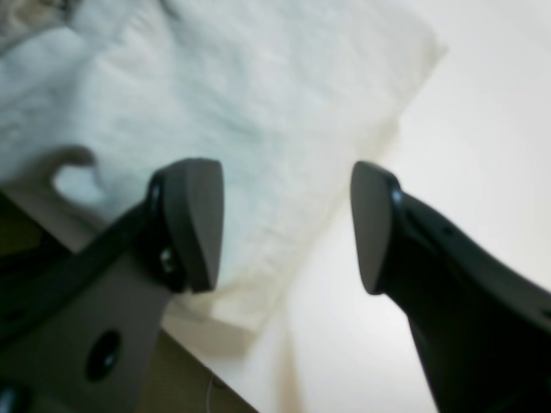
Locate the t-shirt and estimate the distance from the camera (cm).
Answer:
(263, 86), 13.8 cm

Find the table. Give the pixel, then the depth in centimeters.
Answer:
[491, 115], 23.8 centimeters

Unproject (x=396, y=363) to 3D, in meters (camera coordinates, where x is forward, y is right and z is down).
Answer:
(0.225, 0.088, 0.115)

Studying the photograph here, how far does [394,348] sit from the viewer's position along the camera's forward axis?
0.737ft

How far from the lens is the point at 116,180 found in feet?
0.404

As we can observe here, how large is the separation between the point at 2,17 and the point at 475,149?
0.286m

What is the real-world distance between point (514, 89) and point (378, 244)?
248 millimetres

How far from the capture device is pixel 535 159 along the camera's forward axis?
250 millimetres

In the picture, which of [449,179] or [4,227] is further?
[4,227]

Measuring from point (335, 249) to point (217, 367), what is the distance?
0.345ft

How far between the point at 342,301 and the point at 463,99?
0.574ft

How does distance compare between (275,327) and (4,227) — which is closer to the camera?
(275,327)

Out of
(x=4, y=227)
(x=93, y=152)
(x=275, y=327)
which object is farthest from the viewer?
(x=4, y=227)

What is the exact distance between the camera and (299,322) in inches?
8.14

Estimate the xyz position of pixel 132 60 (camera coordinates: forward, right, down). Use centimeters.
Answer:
(12.7, -5.7, -5.8)

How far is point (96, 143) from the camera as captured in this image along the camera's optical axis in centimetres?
11.8

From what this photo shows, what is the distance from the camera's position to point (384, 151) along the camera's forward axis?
0.217m

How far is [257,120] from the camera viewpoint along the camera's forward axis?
0.456 feet

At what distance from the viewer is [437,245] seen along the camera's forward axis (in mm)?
69
